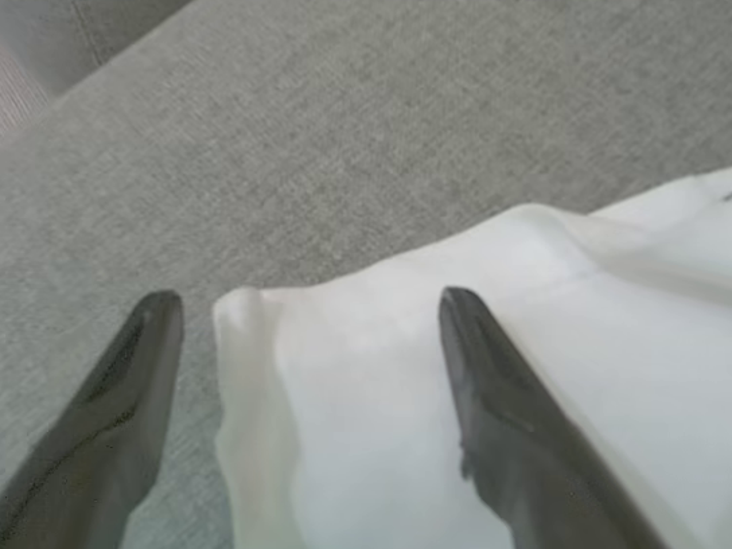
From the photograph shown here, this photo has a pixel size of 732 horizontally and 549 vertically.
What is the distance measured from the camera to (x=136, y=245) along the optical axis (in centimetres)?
14.0

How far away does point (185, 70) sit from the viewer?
0.524 feet

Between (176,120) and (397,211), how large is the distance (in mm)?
59

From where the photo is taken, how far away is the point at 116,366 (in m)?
0.086

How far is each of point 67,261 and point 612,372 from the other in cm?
11.3

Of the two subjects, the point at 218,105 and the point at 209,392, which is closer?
the point at 209,392

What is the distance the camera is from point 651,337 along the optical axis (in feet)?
0.399

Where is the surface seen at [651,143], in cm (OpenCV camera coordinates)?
(5.7, -2.6, 13.6)

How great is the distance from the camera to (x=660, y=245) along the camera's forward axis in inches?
5.10

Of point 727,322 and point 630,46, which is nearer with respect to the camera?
point 727,322

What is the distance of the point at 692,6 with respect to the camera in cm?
14.6

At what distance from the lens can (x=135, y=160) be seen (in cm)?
15.0

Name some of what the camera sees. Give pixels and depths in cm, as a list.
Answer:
- white sleeve [655,390]: 11.7 cm

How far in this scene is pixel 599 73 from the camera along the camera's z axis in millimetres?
142

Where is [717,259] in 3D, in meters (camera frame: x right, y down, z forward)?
(0.065, -0.003, 0.127)

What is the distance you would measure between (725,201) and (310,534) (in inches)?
3.90
